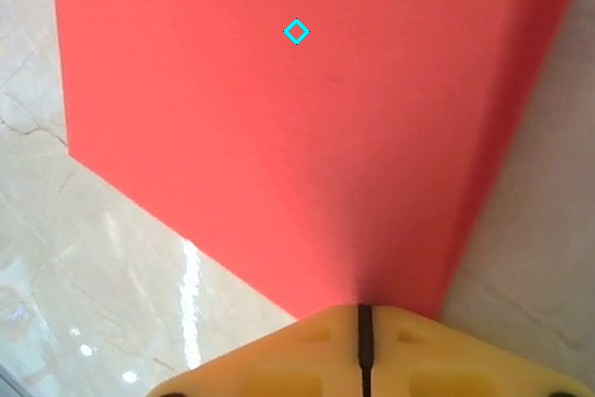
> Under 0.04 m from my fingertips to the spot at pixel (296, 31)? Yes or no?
No
